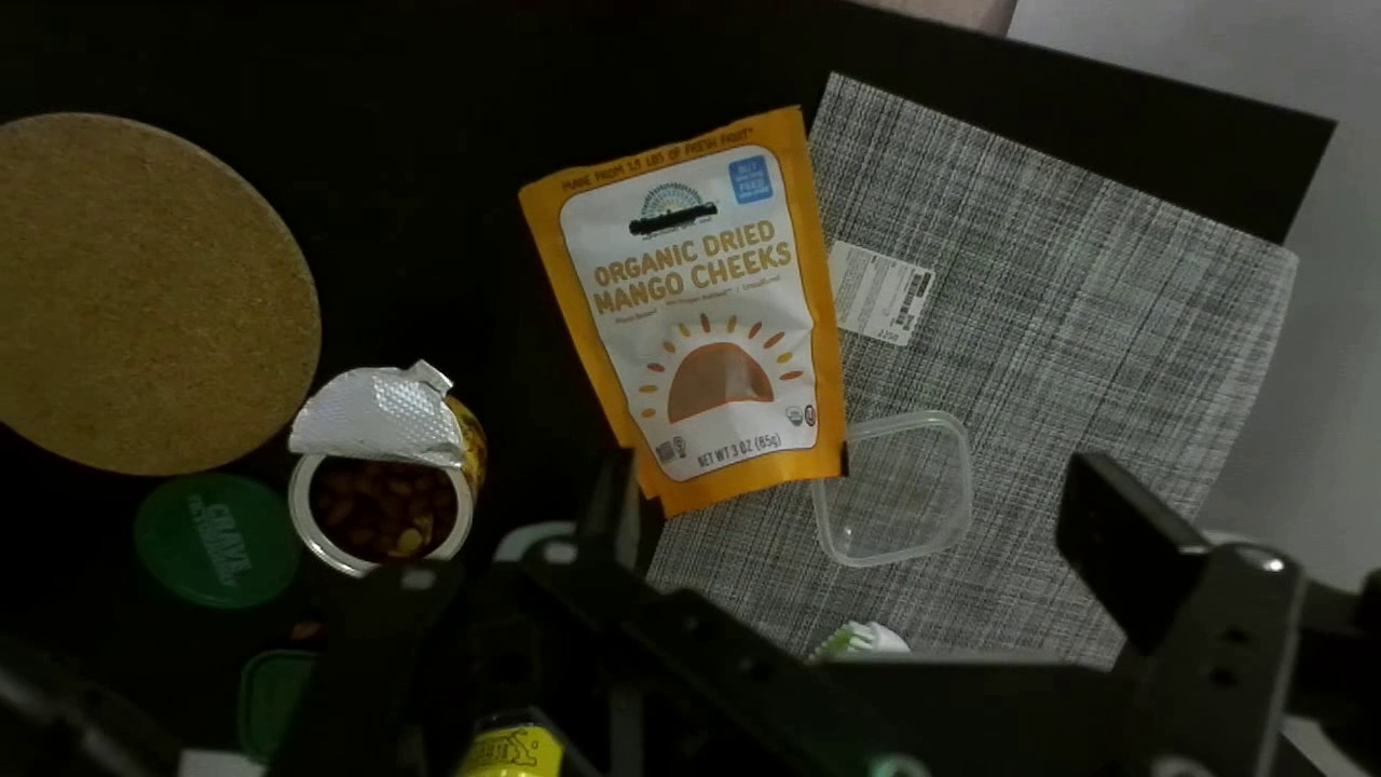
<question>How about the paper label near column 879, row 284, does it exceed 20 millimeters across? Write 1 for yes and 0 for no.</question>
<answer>1</answer>
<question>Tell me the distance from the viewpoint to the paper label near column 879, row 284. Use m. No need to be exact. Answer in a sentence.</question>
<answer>The paper label near column 879, row 284 sits 0.43 meters from the camera.</answer>
